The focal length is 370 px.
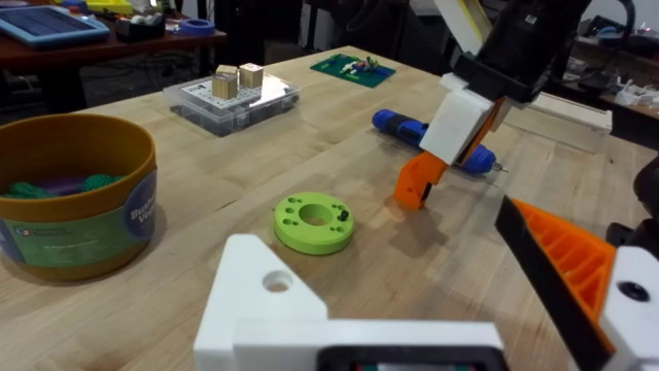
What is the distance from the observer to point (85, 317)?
0.986 feet

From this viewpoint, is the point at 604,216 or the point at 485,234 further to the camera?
the point at 604,216

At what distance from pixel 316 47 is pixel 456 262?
2937mm

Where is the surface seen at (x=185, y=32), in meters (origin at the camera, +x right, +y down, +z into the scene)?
(-0.506, -0.564, 1.349)

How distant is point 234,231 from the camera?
15.80 inches

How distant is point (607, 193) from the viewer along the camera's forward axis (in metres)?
0.571

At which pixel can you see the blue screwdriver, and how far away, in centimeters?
[400, 126], 60.4 centimeters

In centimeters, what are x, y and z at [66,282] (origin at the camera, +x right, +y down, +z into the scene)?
(-22.5, 8.1, 32.4)

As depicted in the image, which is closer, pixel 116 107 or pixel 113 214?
pixel 113 214

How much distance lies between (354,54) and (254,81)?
1.497 feet

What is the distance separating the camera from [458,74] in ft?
1.048

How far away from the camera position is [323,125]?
0.632 metres

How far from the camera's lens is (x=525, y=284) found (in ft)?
1.286

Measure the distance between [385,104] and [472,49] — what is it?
16.50 inches

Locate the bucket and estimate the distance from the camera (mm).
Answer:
[72, 207], 273 mm

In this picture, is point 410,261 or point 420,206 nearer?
point 410,261

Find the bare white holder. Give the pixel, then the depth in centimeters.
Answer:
[263,300], 10.1 centimeters

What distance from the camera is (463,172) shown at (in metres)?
0.567

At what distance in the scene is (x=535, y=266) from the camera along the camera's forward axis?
0.458ft

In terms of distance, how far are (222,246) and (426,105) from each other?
0.544 metres
